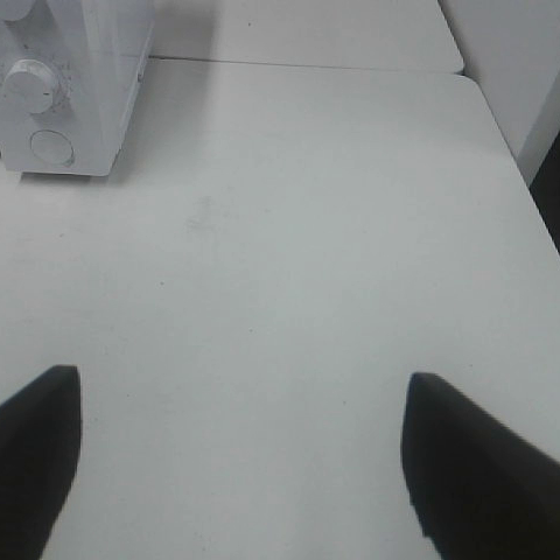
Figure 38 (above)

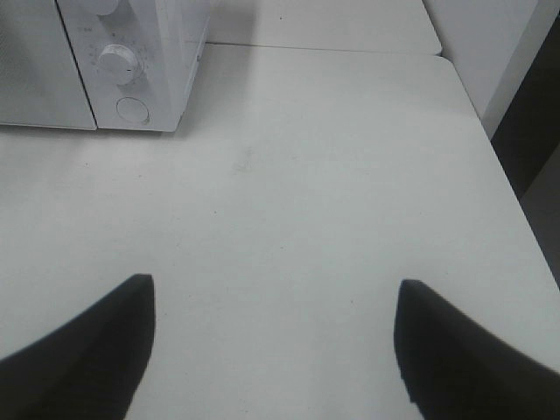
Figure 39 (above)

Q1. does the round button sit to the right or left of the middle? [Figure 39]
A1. left

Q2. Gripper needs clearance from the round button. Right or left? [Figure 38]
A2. right

